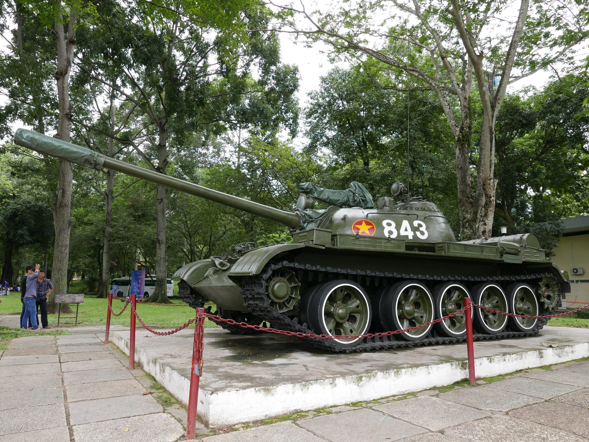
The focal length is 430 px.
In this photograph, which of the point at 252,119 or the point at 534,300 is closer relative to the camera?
the point at 534,300

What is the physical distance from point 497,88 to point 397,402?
554 inches

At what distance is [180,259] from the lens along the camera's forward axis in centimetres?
3453

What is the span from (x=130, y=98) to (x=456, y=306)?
59.4 feet

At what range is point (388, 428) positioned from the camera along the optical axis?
3.80 metres

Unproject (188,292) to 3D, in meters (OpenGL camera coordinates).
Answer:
(-2.08, -1.41, -8.37)

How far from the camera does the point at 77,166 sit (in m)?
21.7

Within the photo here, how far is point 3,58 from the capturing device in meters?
14.1

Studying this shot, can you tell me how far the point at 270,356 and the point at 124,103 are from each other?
81.7 ft

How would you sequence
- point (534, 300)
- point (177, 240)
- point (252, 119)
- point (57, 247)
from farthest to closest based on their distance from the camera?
point (177, 240) → point (252, 119) → point (57, 247) → point (534, 300)

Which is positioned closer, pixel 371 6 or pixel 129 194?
pixel 371 6

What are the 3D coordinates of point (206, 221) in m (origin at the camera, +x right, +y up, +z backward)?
(-5.97, -0.01, -28.88)

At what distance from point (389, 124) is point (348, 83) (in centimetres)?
295

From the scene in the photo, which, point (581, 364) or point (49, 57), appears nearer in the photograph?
point (581, 364)

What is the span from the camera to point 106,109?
88.3 ft

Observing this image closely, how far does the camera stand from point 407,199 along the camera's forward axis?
29.5 feet

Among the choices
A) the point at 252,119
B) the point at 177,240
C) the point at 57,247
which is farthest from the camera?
the point at 177,240

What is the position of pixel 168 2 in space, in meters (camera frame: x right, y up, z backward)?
(-3.71, 6.45, -12.64)

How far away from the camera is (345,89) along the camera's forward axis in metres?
19.8

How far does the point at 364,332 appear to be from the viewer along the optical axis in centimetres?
692

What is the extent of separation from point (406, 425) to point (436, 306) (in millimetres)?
4172

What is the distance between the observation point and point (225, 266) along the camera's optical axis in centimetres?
756

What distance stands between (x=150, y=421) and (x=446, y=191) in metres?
18.1
